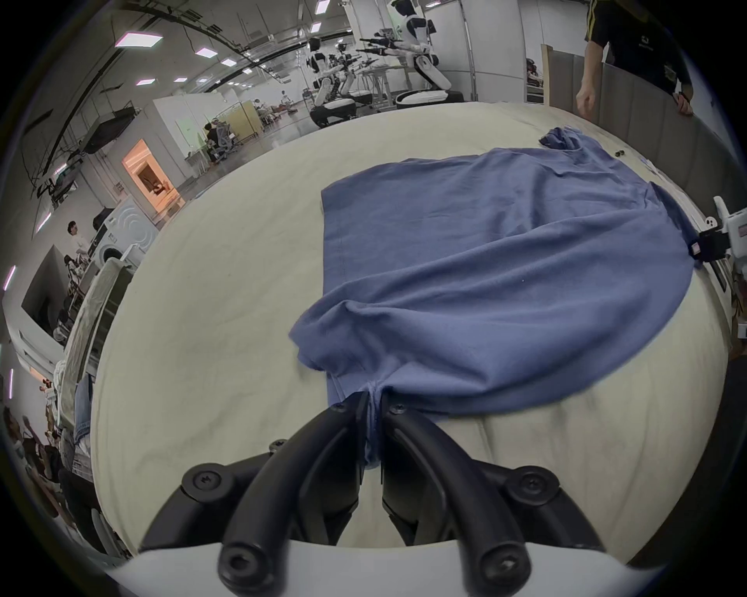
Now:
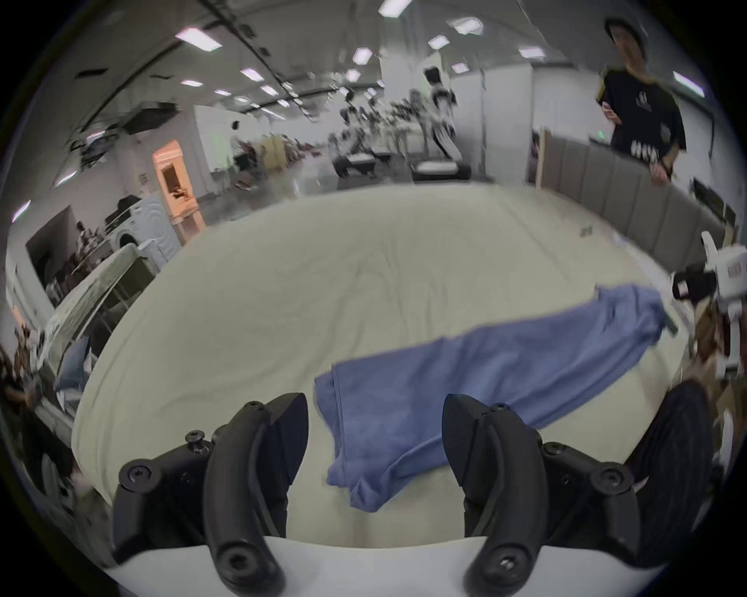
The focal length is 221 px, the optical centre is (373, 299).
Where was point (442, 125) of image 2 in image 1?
[423, 54]
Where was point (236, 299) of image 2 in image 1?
[180, 290]
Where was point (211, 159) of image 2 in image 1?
[183, 145]
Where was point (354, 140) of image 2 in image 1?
[329, 88]
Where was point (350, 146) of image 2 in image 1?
[325, 94]
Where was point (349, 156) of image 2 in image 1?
[326, 104]
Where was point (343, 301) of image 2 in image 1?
[315, 260]
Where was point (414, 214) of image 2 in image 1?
[411, 130]
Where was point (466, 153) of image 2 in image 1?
[455, 82]
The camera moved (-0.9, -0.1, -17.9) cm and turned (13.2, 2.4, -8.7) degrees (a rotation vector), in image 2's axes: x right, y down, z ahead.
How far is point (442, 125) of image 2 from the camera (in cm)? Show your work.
Match in image 1: (423, 54)
Lens distortion: too large to triangulate
Depth ≈ 182.4 cm
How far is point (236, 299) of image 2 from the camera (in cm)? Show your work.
Match in image 1: (180, 290)
Lens distortion: too large to triangulate
Depth ≈ 42.7 cm
